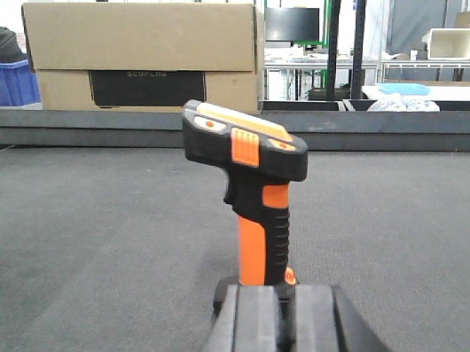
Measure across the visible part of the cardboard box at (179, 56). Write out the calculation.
True span ≈ 50.1 cm
Opposite edges: (30, 54), (262, 58)
Span in pixels = sqrt((262 - 30)^2 + (58 - 54)^2) = 232 px
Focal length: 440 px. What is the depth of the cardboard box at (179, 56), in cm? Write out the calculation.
Distance from the camera = focal length * true span / span in pixels = 440 * 50.1 / 232 = 95.0 cm
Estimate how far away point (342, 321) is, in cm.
9.8
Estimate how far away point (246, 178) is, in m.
0.35
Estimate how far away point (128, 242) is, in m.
0.54
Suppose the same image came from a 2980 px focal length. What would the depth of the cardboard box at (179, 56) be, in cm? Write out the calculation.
Distance from the camera = focal length * true span / span in pixels = 2980 * 50.1 / 232 = 643.5 cm
